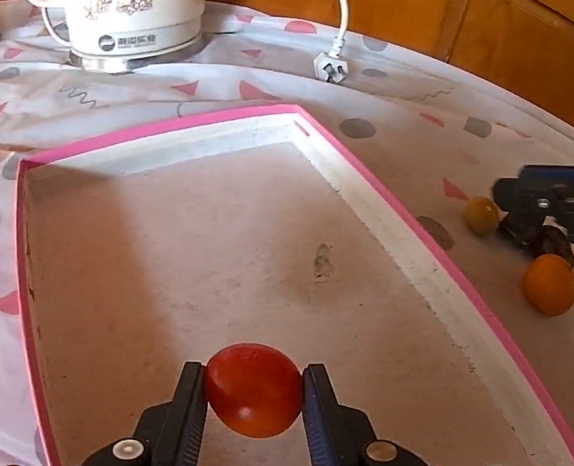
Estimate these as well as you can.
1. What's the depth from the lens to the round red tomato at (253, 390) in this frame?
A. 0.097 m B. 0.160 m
A
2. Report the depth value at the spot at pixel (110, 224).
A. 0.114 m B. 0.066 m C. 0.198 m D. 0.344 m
C
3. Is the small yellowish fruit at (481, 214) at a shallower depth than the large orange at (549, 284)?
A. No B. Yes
A
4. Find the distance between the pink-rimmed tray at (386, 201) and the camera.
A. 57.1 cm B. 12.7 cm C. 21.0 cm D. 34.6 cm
C
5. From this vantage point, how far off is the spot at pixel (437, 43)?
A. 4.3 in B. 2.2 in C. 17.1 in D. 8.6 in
C
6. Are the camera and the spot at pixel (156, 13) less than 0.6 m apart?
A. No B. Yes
B
